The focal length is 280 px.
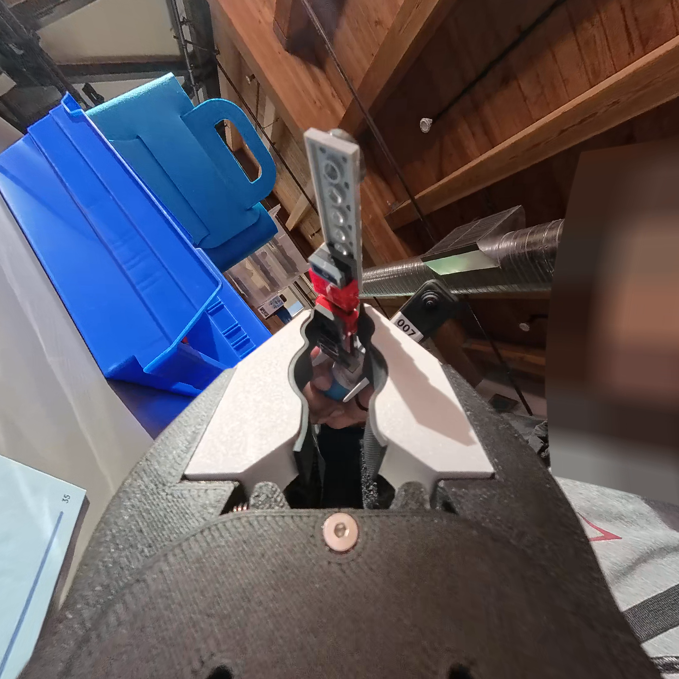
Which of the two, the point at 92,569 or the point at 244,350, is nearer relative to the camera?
the point at 92,569

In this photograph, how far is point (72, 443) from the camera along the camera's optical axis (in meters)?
0.138

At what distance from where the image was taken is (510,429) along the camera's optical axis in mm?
73

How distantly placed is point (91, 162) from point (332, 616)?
354mm

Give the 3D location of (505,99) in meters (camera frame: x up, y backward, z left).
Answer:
(1.876, -2.230, -1.300)

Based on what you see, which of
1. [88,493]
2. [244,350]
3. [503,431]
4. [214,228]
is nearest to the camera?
[503,431]

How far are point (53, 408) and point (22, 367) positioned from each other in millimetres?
27

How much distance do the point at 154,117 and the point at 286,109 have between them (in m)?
3.852

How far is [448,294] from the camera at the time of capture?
0.955 ft

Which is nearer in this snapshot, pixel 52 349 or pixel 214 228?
pixel 52 349

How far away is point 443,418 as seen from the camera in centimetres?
7.6

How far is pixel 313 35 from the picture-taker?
3319mm

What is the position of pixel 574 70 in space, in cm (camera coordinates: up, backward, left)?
(172.1, -182.5, -150.5)

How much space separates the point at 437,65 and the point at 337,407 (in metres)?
3.375

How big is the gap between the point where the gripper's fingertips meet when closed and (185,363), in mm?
134

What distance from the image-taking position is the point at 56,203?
0.242 meters

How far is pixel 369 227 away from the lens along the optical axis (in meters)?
4.006

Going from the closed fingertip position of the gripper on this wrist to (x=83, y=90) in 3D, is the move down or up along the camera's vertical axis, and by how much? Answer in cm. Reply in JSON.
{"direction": "up", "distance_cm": 316.7}

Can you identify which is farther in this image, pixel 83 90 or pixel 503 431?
pixel 83 90

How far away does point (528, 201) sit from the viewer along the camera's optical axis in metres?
2.581

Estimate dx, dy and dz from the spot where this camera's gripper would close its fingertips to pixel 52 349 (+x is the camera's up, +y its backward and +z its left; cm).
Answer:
(-2.2, -2.0, 17.3)

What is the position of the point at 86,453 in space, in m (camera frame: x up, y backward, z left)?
(-0.056, -0.141, 0.125)

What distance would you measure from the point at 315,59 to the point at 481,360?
493.4 cm

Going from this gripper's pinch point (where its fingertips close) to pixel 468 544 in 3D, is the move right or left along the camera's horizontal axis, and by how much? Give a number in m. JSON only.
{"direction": "right", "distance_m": 0.022}

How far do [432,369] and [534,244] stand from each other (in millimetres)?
2145

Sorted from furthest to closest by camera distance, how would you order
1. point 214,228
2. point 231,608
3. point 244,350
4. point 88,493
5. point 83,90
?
1. point 83,90
2. point 214,228
3. point 244,350
4. point 88,493
5. point 231,608

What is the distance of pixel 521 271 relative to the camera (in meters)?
1.941
